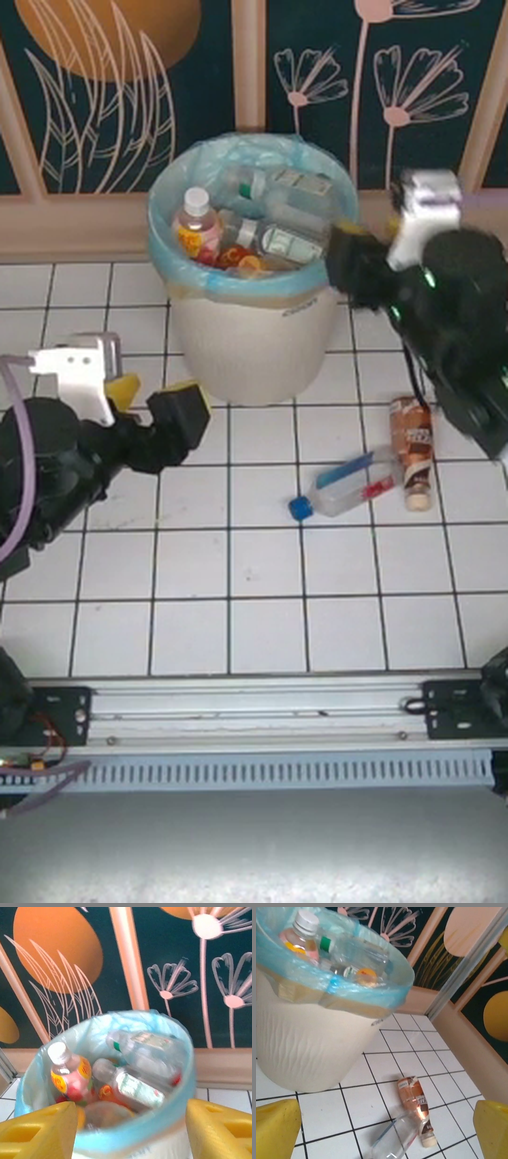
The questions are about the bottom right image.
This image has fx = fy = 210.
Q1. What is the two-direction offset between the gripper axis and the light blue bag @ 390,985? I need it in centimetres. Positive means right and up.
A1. (+0.6, +0.5)

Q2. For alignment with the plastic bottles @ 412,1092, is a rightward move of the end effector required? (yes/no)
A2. yes

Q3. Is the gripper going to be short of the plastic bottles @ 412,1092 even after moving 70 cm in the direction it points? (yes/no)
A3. no

